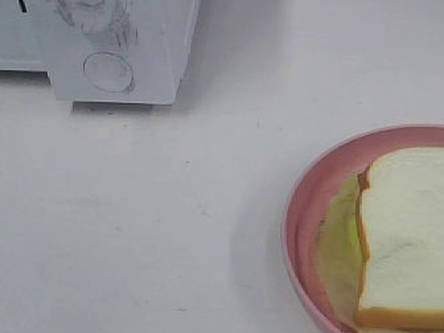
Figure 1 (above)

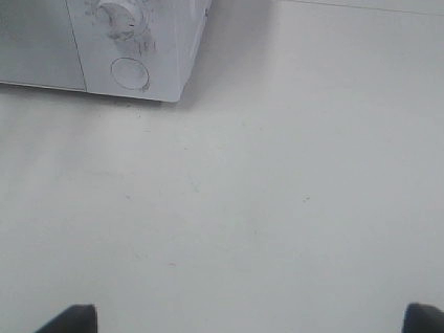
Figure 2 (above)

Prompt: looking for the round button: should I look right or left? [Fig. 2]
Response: Left

